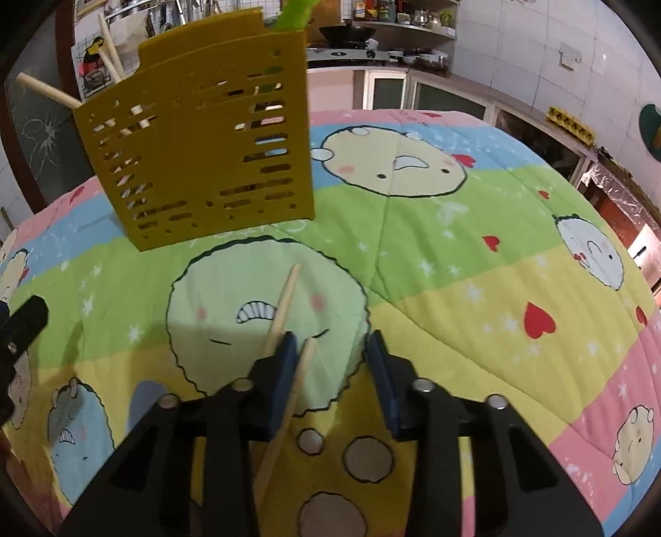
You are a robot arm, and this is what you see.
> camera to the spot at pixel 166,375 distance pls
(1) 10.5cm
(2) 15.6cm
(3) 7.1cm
1
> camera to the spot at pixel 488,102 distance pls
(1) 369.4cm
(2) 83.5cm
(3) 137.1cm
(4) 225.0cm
2
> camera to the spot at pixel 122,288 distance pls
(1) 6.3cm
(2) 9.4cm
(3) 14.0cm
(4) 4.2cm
3
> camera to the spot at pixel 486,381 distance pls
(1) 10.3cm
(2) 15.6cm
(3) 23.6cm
1
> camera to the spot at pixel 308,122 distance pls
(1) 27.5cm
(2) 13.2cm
2
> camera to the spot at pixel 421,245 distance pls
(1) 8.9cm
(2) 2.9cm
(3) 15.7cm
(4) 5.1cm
3
